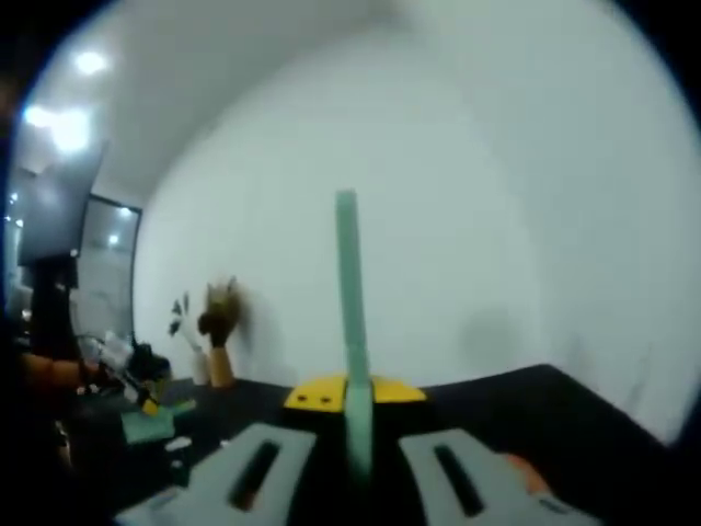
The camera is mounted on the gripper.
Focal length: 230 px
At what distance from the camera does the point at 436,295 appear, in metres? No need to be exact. 0.51 m
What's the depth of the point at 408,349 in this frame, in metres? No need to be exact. 0.52 m
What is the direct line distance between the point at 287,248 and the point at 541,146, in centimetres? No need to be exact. 84 cm
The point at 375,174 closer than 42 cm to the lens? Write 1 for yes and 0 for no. 0
